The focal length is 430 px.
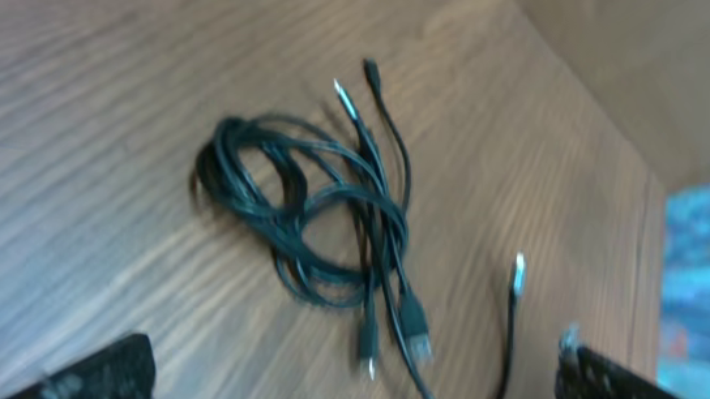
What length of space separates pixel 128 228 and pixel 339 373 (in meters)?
0.14

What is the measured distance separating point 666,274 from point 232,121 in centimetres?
83.0

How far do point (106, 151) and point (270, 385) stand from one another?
15.2cm

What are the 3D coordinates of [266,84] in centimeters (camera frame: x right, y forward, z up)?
(-6.2, 30.2, 8.1)

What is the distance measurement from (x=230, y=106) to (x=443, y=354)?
222 mm

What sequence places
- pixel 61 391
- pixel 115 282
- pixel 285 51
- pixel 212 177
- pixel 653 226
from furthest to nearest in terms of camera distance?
1. pixel 653 226
2. pixel 285 51
3. pixel 212 177
4. pixel 115 282
5. pixel 61 391

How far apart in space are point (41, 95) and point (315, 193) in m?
0.16

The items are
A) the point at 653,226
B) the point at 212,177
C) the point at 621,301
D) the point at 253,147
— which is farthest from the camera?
the point at 653,226

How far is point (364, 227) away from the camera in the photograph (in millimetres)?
296

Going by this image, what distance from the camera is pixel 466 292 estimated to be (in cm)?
32.8

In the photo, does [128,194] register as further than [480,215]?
No

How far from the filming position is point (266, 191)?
268 mm

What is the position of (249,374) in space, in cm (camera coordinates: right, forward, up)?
(-5.5, 22.0, -9.2)

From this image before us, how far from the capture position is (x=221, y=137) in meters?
0.23

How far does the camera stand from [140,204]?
0.737 ft

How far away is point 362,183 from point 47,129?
0.19 metres

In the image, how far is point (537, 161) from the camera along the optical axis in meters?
0.47

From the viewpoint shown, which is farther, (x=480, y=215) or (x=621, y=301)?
(x=621, y=301)

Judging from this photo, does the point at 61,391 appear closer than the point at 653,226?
Yes

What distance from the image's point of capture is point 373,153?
1.017ft

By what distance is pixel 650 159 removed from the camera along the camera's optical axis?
2.109 feet

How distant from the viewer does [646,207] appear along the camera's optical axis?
58.1cm

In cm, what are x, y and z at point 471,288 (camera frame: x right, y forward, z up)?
(9.2, 33.2, -7.1)
